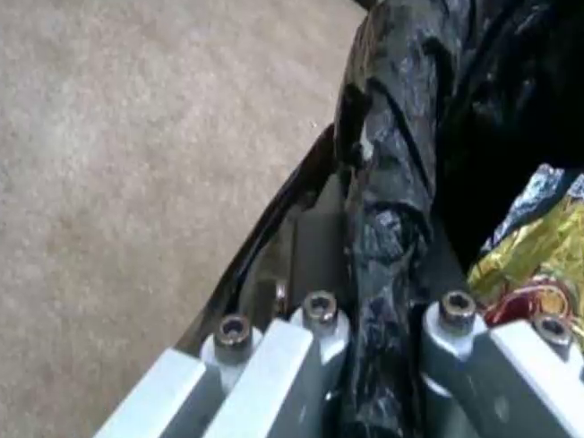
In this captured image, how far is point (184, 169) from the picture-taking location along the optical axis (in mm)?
599

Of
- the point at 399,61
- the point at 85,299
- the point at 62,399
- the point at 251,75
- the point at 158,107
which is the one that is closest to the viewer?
the point at 399,61

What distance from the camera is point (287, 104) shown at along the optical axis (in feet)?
2.623

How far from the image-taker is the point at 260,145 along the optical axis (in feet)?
2.317

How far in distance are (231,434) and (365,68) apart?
81 mm

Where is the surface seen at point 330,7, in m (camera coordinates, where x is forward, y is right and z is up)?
(1.079, 0.099, 0.398)

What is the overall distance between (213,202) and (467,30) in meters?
0.488

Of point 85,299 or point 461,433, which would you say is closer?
point 461,433

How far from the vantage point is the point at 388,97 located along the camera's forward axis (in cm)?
11.1

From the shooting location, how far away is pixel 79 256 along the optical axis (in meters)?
0.471

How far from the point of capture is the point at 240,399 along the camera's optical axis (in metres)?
0.071

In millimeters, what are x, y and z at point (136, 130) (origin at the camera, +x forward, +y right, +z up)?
(586, -203, 88)

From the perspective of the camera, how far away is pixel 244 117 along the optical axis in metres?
0.715

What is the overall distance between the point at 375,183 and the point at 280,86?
73.1cm

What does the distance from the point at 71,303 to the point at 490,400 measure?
45.0 centimetres

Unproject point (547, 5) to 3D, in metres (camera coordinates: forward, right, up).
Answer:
(0.166, 0.102, 0.064)

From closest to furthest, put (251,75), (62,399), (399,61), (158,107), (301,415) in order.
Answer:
(301,415)
(399,61)
(62,399)
(158,107)
(251,75)

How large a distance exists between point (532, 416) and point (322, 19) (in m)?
1.034

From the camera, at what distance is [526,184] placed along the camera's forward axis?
0.657 ft

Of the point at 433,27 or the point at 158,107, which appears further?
the point at 158,107

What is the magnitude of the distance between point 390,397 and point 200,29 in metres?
0.746

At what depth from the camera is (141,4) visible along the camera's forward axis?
702mm
